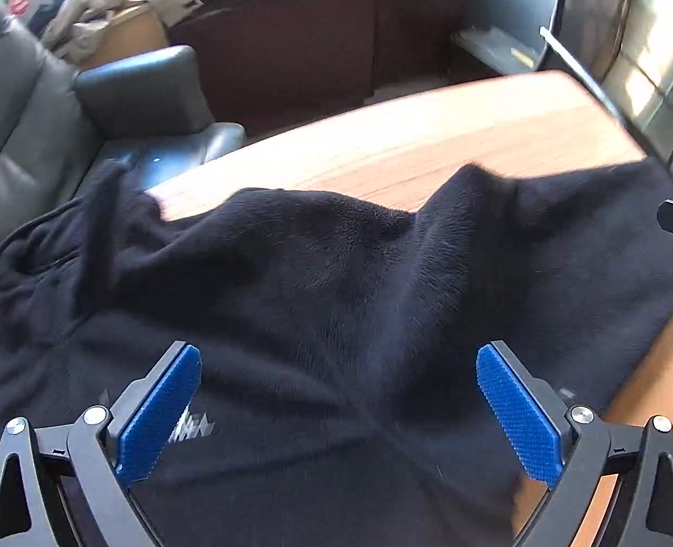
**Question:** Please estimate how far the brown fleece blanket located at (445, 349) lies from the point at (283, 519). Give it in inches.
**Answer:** Not visible

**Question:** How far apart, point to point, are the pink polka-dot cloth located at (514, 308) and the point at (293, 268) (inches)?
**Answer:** Not in view

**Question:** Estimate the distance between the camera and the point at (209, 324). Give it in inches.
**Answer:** 8.3

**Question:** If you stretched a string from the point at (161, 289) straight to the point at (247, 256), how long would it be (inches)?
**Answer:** 2.6

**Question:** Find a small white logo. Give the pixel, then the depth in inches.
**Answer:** (193, 426), 7.2 inches

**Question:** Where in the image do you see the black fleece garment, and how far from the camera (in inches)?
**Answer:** (334, 280), 8.6 inches

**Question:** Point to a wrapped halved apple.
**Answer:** Not visible

